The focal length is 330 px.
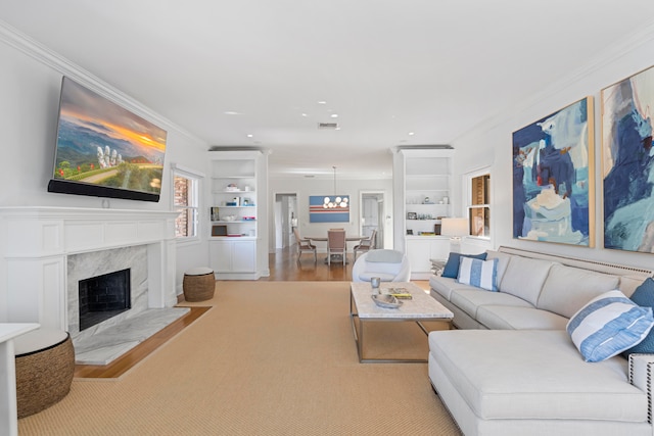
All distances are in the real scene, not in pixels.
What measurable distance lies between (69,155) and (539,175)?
181 inches

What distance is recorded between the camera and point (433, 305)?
297 centimetres

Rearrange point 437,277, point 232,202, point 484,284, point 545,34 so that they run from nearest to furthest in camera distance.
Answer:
point 545,34 → point 484,284 → point 437,277 → point 232,202

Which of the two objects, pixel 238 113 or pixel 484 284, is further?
pixel 238 113

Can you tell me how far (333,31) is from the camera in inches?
97.1

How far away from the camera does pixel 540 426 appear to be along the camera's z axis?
153 cm

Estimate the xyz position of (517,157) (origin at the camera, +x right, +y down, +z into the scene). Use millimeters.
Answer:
(2350, -743, 4098)

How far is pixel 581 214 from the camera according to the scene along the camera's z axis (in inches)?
120

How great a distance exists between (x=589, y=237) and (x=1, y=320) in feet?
15.8

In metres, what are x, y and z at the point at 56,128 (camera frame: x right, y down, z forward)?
(-2.34, -0.78, 2.88)

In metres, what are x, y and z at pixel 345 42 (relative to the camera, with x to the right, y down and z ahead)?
(0.15, -1.39, 2.63)

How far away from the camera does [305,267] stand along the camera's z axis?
318 inches

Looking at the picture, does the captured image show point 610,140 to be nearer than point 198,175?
Yes

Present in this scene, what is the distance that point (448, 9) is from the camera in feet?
7.29

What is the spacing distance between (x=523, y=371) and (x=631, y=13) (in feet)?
8.31

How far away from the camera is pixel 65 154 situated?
111 inches

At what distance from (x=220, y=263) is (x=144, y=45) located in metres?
4.39

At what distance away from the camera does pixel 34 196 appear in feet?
9.00

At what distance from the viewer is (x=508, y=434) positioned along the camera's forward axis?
5.00 feet

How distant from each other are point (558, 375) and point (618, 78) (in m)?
2.56

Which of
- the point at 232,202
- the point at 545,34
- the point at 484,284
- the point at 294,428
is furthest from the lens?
the point at 232,202

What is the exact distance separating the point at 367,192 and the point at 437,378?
9.03 m
